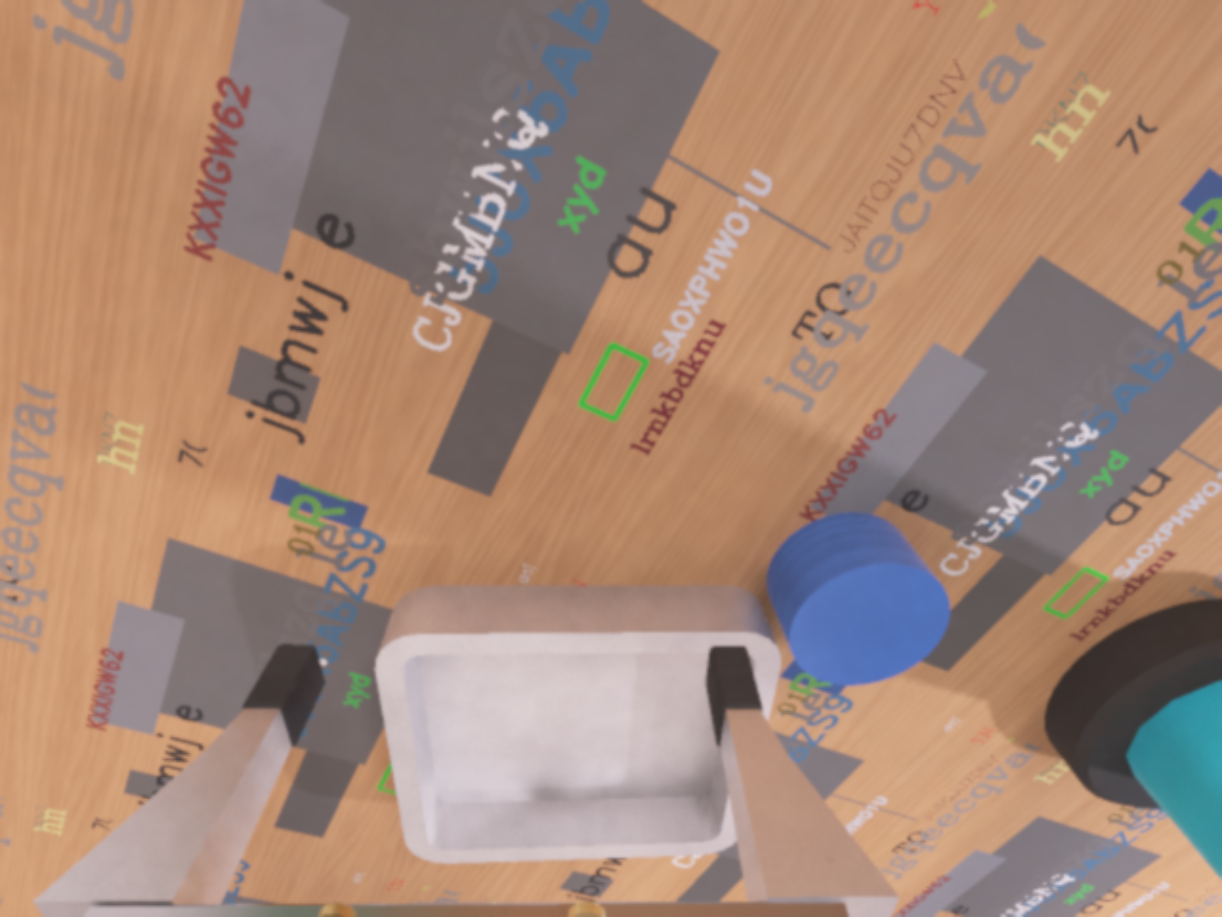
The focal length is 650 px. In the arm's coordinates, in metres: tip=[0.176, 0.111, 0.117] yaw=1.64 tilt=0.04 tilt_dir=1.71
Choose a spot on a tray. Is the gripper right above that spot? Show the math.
Tray: at (564, 719)
Going straight down, the gripper lands at: (528, 526)
Error right in the picture ~ 0.009 m
Error up in the picture ~ -0.081 m
Picture right, in the arm's axes = (cos(yaw), sin(yaw)) = (cos(1.64), sin(1.64)) = (-0.069, 0.998)
Picture up, in the arm's axes = (-sin(yaw), cos(yaw)) = (-0.998, -0.069)
Move = error right * picture right + error up * picture up = 0.009 * (-0.069, 0.998) + (-0.081) * (-0.998, -0.069) = (0.080, 0.015) m
New position = tip + move = (0.176, 0.111) + (0.080, 0.015) = (0.256, 0.126) m
Length of the move = sqrt(0.080**2 + 0.015**2) = 0.081 m
Lined up (within 0.02 m)? 0.081 >= 0.02, so no
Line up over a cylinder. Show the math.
Cylinder: at (856, 598)
Going straight down, the gripper lands at: (528, 526)
Error right in the picture ~ 0.092 m
Error up in the picture ~ -0.009 m
Picture right, in the arm's axes = (cos(yaw), sin(yaw)) = (cos(1.64), sin(1.64)) = (-0.069, 0.998)
Picture up, in the arm's axes = (-sin(yaw), cos(yaw)) = (-0.998, -0.069)
Move = error right * picture right + error up * picture up = 0.092 * (-0.069, 0.998) + (-0.009) * (-0.998, -0.069) = (0.003, 0.092) m
New position = tip + move = (0.176, 0.111) + (0.003, 0.092) = (0.179, 0.203) m
Length of the move = sqrt(0.003**2 + 0.092**2) = 0.092 m
Lined up before the move (within 0.02 m)? 0.092 >= 0.02, so no
